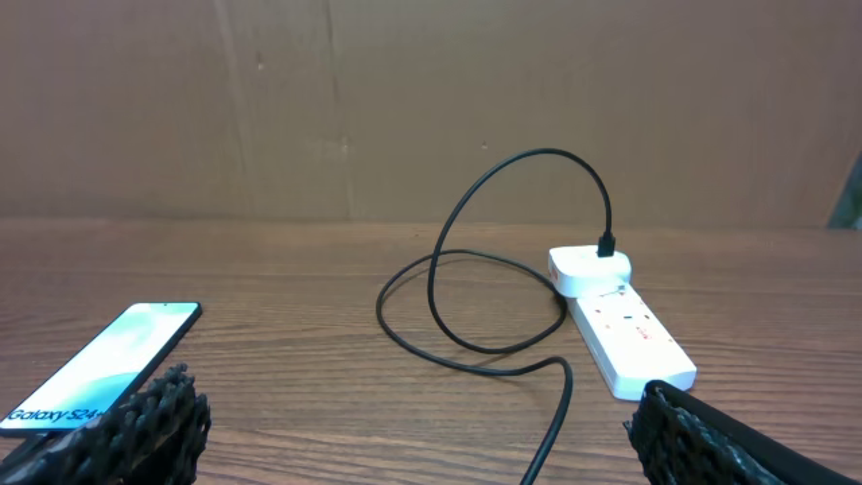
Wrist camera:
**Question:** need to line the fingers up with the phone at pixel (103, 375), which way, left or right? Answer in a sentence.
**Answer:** Aligning the TCP with the phone at pixel (103, 375) requires a shift to the left.

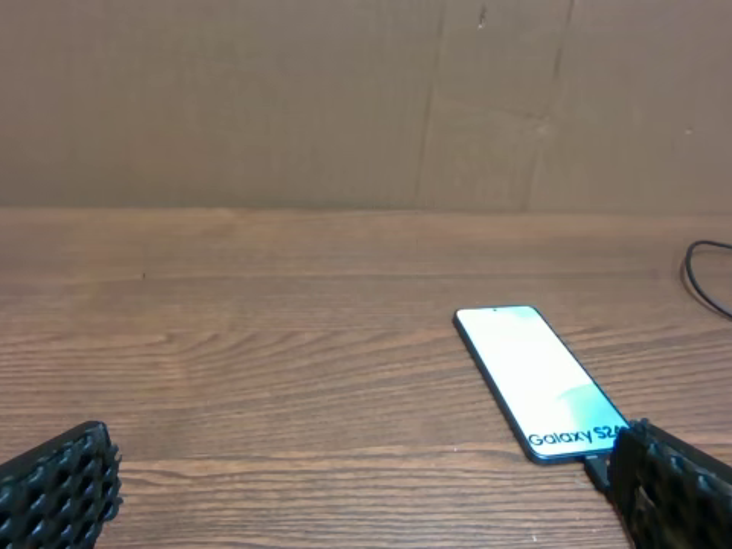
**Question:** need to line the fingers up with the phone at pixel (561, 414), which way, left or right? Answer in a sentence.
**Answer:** Aligning the TCP with the phone at pixel (561, 414) requires a shift to the right.

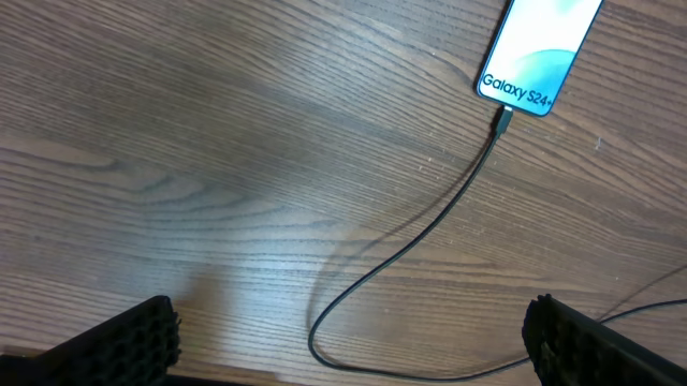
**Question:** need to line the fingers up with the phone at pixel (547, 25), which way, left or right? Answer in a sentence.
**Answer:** Aligning the TCP with the phone at pixel (547, 25) requires a shift to the right.

